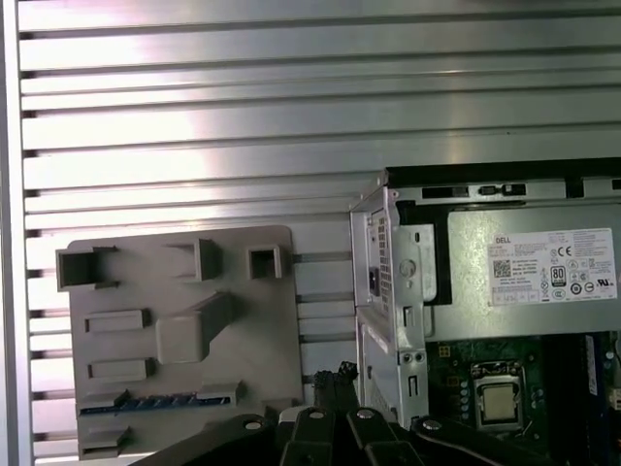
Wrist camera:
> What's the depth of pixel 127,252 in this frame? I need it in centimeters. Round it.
About 37 centimeters from the camera.
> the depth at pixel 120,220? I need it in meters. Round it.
I'd estimate 0.38 meters.
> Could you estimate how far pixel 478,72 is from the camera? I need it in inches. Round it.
15 inches from the camera.
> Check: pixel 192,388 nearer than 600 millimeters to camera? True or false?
true
